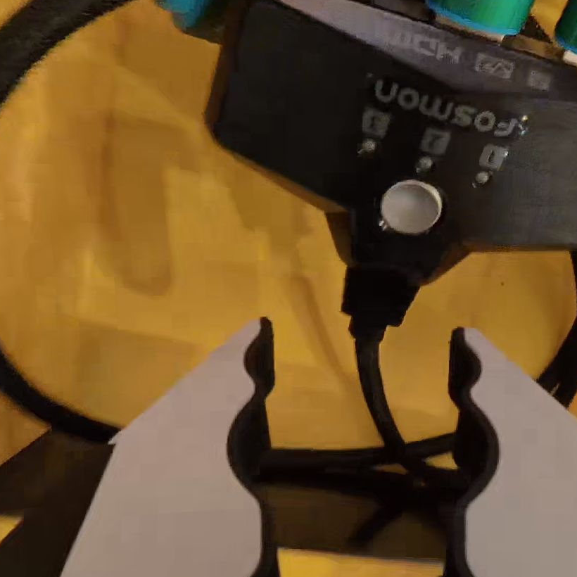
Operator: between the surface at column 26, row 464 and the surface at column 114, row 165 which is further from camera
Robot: surface at column 114, row 165
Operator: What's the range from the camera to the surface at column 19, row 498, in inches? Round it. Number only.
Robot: 6
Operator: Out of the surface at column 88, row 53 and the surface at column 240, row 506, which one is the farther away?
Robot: surface at column 88, row 53
